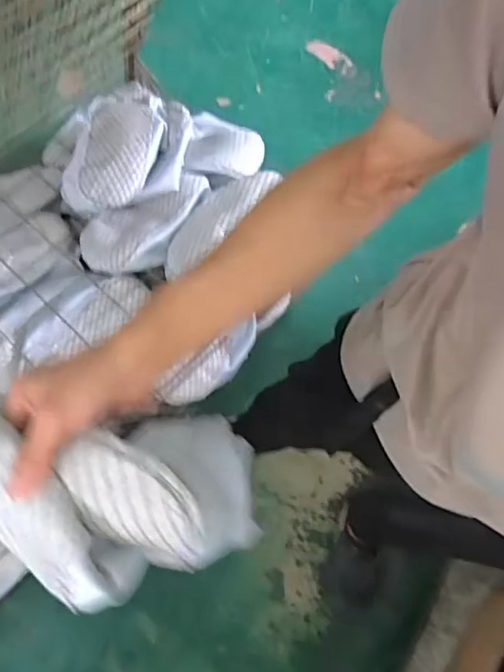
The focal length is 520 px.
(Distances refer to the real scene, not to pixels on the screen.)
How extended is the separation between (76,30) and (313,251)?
0.816 m

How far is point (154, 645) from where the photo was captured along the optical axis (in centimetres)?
123.4

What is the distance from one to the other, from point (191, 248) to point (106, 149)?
0.277 metres

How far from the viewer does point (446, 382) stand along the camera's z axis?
1.536 ft

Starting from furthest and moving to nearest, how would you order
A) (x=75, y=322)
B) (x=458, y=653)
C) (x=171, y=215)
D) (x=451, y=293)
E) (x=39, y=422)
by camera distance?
(x=458, y=653), (x=171, y=215), (x=75, y=322), (x=451, y=293), (x=39, y=422)

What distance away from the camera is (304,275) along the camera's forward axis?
42.9 cm

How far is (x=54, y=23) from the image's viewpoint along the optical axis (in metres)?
0.863

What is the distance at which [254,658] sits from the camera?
1267mm

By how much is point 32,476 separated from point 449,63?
36.0 cm

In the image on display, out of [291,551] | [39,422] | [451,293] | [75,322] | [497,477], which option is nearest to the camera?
[39,422]

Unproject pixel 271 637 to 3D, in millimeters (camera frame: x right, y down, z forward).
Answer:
(32, 705, 1294)

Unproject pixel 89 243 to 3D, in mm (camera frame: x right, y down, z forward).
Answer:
(-342, -194, 1039)

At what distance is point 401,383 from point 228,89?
1759 mm

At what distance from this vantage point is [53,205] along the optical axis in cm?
109.5

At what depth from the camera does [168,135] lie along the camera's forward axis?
3.551 feet

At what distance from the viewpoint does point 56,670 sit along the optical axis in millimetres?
1167

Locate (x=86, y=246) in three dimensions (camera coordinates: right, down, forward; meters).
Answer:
(-0.347, -0.188, 1.042)

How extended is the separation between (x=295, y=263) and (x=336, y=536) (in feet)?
3.677

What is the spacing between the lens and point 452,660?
119.3 cm

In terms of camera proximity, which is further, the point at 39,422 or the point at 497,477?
the point at 497,477

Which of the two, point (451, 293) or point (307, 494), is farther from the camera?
point (307, 494)

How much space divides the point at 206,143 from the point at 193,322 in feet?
2.938

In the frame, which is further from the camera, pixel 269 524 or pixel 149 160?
pixel 269 524
